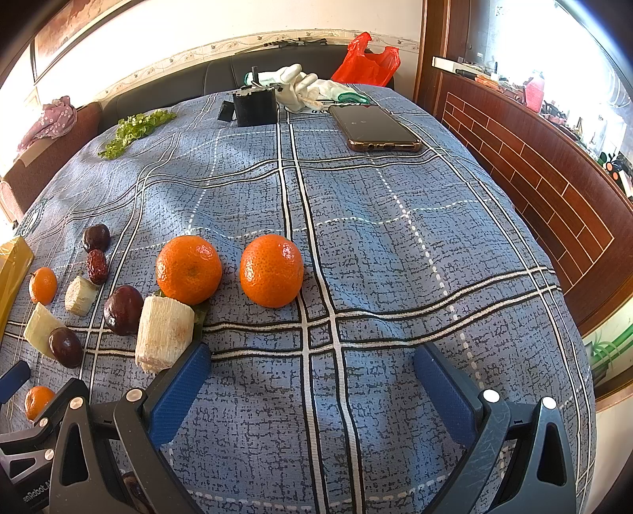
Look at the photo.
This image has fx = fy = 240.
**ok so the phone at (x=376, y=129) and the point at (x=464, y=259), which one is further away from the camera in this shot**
The phone at (x=376, y=129).

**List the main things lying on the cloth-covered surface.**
Oranges, small orange fruits, dark red fruits, pale cut pieces, green leaves, phone, gloves, red plastic bag

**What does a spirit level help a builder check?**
It shows whether a surface is perfectly horizontal or vertical.

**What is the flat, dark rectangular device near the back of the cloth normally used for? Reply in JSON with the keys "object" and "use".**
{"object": "phone", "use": "making calls, sending messages and going online"}

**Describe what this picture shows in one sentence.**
Two dark gripper arms reach over a surface covered in blue-grey checked cloth, with fruit and pale cut pieces on the left and a phone, gloves and a red bag towards the back.

